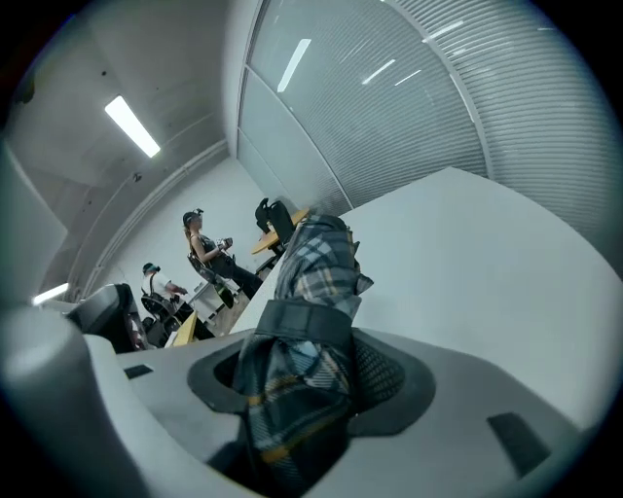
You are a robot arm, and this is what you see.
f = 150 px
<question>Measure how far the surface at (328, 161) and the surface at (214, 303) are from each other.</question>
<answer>302 centimetres</answer>
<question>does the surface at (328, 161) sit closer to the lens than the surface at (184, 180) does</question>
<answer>yes</answer>
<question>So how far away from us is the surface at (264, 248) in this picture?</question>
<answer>163 centimetres</answer>
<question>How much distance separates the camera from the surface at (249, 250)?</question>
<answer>268 centimetres</answer>
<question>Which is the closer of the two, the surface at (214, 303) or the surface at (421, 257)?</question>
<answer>the surface at (421, 257)</answer>
